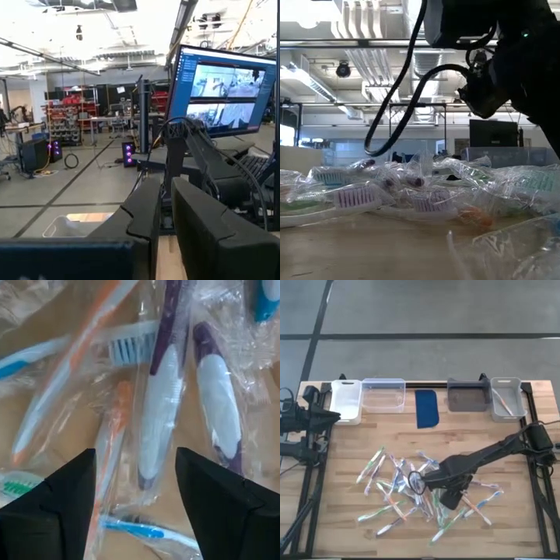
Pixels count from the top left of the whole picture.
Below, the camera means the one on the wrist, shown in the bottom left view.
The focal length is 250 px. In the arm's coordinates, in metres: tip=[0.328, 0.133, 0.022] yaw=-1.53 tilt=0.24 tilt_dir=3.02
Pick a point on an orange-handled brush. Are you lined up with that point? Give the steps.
Orange-handled brush: at (107, 455)
Going straight down, the gripper lands at: (141, 457)
Gap right in the picture ≈ -0.017 m
Gap up in the picture ≈ -0.017 m
Picture right, in the arm's axes = (cos(yaw), sin(yaw)) = (cos(-1.53), sin(-1.53)) = (0.041, -0.999)
Picture up, in the arm's axes = (-sin(yaw), cos(yaw)) = (0.999, 0.041)
Move = gap right × picture right + gap up × picture up = -0.017 × (0.041, -0.999) + (-0.017) × (0.999, 0.041) = (-0.018, 0.016) m
Goal = tip + move = (0.328, 0.133) + (-0.018, 0.016) = (0.310, 0.149) m
Length of the move = √((-0.018)² + 0.016²) = 0.024 m
Lined up (within 0.02 m)? 0.024 ≥ 0.02, so no
